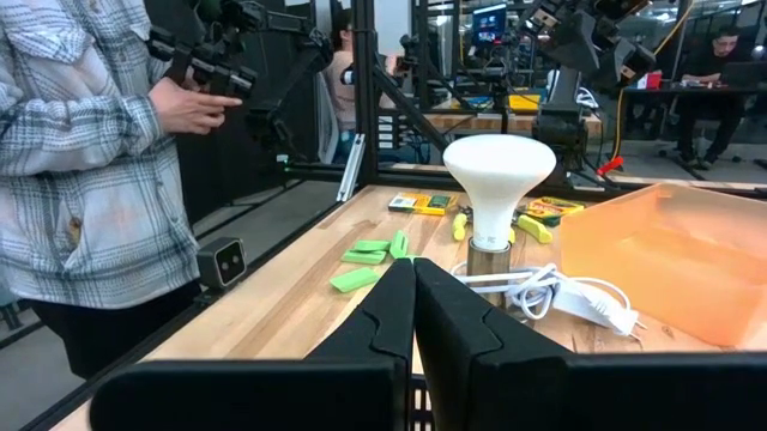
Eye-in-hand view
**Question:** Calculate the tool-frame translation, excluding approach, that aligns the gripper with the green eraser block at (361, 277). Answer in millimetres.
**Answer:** 34 millimetres to the left, 176 millimetres down

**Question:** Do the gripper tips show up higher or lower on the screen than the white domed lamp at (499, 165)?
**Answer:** lower

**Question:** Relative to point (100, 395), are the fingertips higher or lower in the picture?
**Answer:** higher

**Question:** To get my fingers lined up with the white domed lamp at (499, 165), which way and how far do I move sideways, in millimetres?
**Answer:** 82 millimetres to the right

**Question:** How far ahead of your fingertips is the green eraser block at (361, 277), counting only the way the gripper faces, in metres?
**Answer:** 0.303 metres

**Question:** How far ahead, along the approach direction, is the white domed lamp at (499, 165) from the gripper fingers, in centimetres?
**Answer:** 20.7 centimetres

